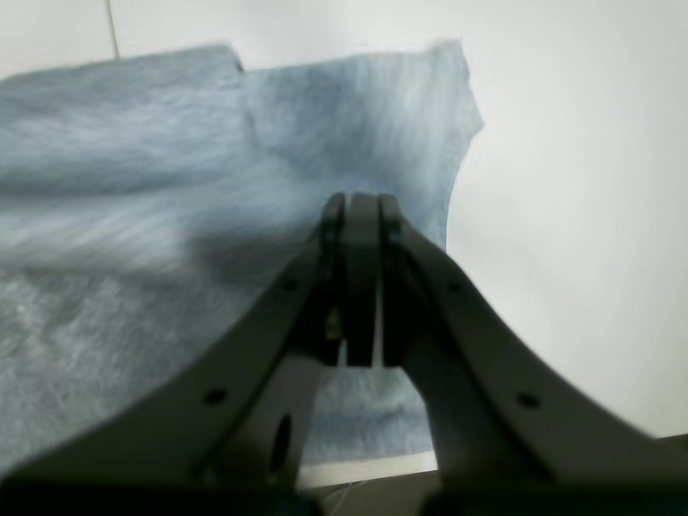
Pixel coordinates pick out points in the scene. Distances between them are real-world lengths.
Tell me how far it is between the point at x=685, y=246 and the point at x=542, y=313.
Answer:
About 9.2 cm.
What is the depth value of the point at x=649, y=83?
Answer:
About 19.8 cm.
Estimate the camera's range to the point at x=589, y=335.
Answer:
About 22.4 cm.
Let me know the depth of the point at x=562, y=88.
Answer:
About 20.0 cm.
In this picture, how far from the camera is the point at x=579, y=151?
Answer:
About 20.6 cm.
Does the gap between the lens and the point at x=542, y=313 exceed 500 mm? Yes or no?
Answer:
No.
